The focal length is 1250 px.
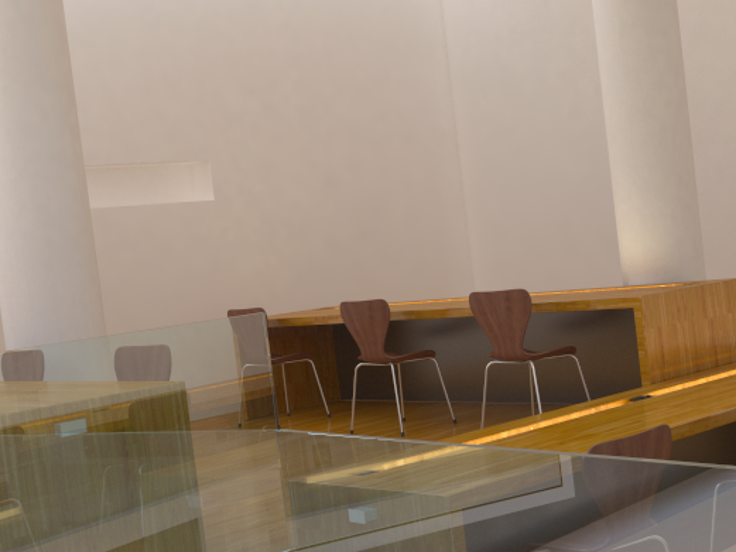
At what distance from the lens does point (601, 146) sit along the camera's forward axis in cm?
857

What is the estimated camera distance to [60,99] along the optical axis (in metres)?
5.58

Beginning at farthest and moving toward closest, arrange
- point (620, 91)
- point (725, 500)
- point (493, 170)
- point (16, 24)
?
point (493, 170), point (620, 91), point (16, 24), point (725, 500)

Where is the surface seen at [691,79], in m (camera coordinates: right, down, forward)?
(2.08, -1.26, 7.93)

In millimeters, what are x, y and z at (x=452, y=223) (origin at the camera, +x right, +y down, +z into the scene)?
(651, -400, 9579)

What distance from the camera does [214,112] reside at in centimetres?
830

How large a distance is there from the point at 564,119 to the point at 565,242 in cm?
87

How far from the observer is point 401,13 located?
9.38 meters

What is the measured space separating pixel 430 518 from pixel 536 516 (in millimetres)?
441

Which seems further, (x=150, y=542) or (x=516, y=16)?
(x=516, y=16)

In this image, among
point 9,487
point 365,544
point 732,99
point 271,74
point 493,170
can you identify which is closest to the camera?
point 9,487

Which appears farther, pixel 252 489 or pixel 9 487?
pixel 252 489

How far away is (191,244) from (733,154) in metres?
3.49

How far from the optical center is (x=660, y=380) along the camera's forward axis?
5299 mm

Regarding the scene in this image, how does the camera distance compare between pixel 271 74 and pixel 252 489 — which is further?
pixel 271 74

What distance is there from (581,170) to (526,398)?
2433 mm

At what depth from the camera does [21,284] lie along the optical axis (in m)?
5.51

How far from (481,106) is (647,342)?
447 cm

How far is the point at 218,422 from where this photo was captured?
12.7 feet

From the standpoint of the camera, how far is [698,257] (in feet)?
20.4

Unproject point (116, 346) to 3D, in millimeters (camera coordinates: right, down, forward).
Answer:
(-713, 203, 3656)

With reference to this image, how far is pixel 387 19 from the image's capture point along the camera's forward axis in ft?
30.5

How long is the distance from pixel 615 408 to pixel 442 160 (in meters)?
5.09
